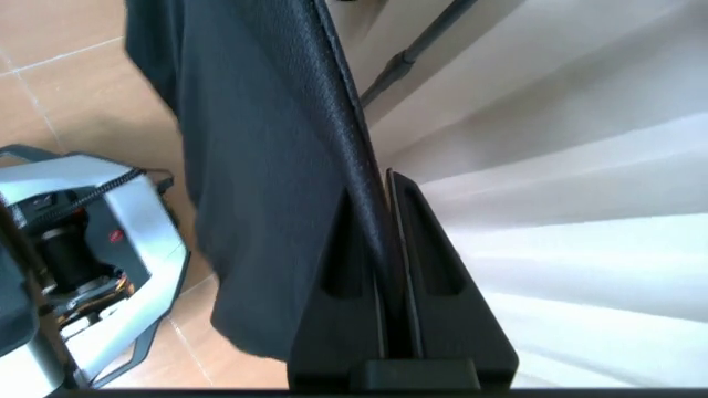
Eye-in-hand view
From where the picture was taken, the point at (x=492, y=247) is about nine hundred two millimetres away.
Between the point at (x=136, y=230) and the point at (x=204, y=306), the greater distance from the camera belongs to the point at (x=204, y=306).
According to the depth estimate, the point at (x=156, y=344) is one thousand seventy-two millimetres from the camera.
